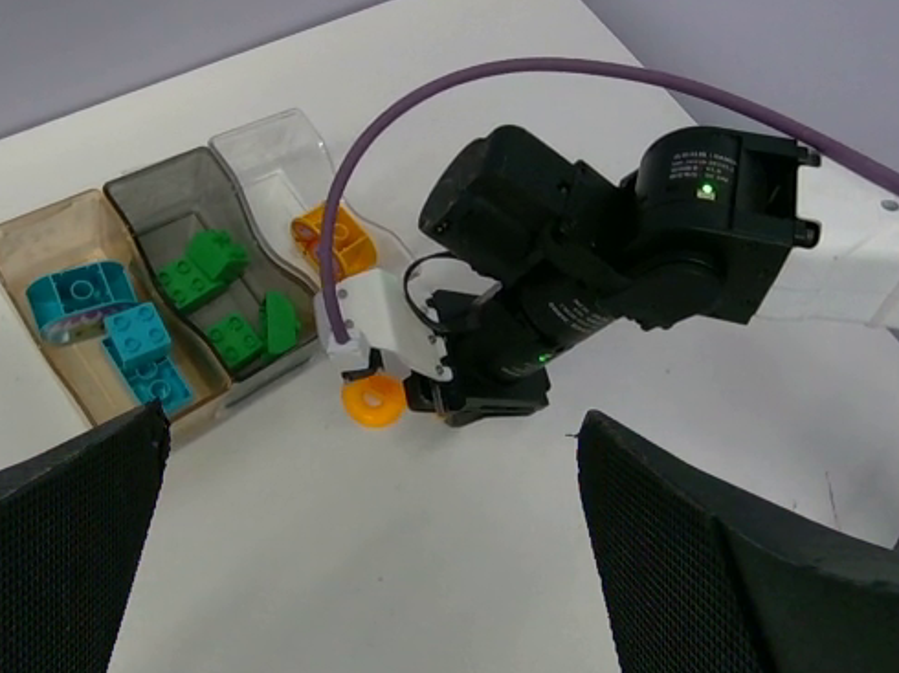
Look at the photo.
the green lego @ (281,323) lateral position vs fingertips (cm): 7.6 left
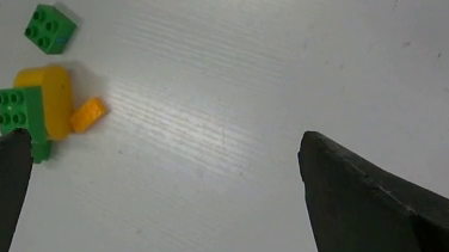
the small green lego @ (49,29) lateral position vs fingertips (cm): 10.7 left
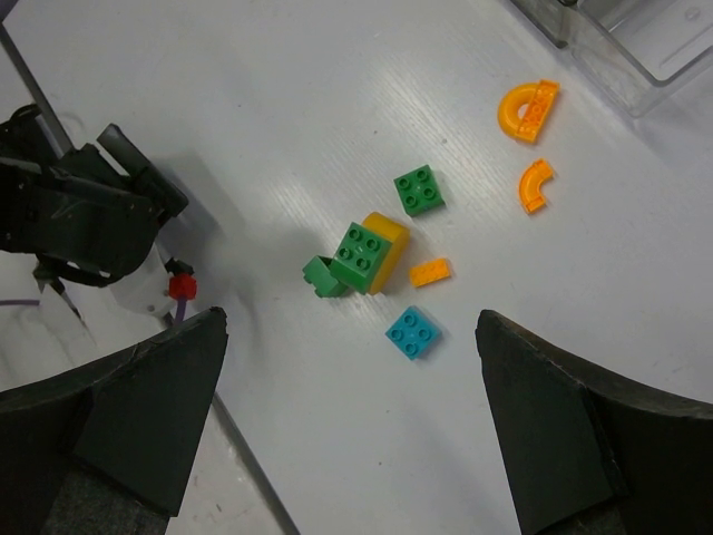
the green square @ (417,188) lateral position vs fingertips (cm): 4.6 right
